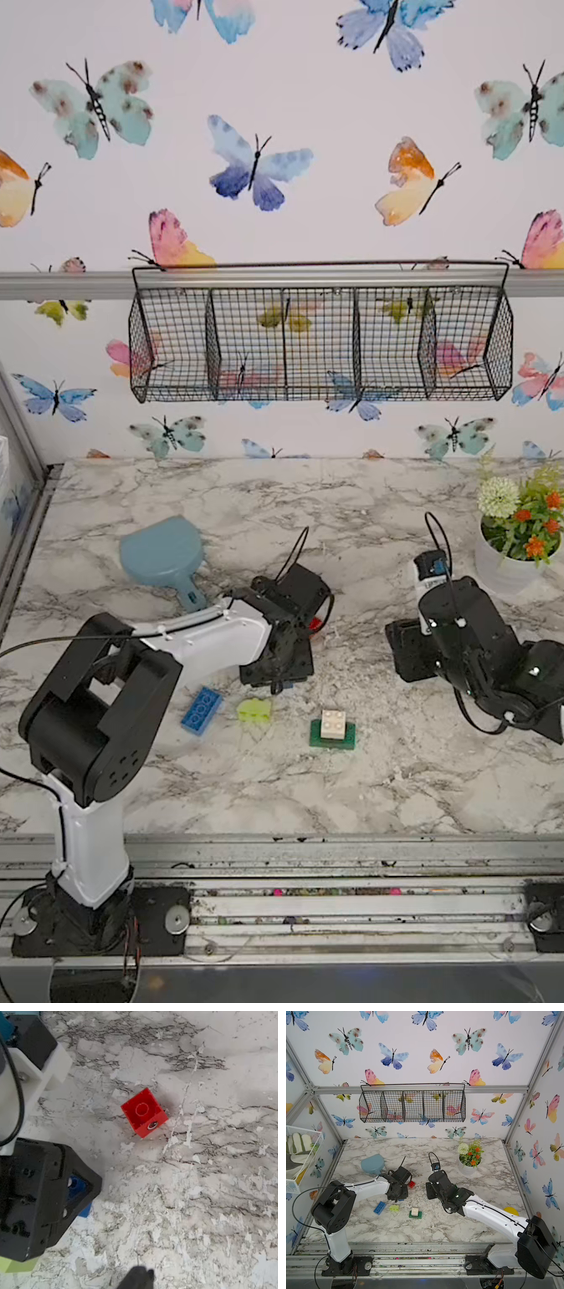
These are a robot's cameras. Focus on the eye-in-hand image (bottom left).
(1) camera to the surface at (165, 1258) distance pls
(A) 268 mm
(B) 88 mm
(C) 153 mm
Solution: (A)
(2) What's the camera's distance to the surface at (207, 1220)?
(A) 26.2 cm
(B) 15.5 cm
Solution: (A)
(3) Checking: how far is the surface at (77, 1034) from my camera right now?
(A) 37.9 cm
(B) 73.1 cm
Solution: (A)
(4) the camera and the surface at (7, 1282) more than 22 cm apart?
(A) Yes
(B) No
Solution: (A)
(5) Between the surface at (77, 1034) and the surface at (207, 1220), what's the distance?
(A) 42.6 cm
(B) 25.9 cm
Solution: (B)
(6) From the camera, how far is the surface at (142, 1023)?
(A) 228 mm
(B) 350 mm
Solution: (B)
